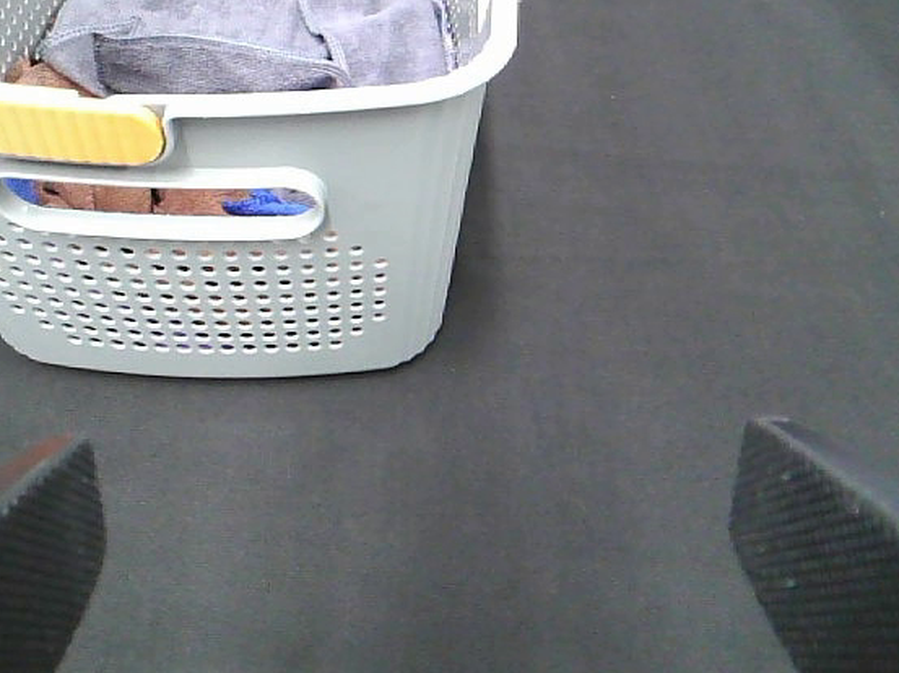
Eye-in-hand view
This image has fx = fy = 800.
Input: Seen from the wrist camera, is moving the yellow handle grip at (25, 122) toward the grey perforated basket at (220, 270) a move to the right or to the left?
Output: right
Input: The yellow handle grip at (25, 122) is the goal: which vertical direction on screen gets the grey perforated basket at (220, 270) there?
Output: up
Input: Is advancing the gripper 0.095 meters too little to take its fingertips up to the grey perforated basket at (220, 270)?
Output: yep
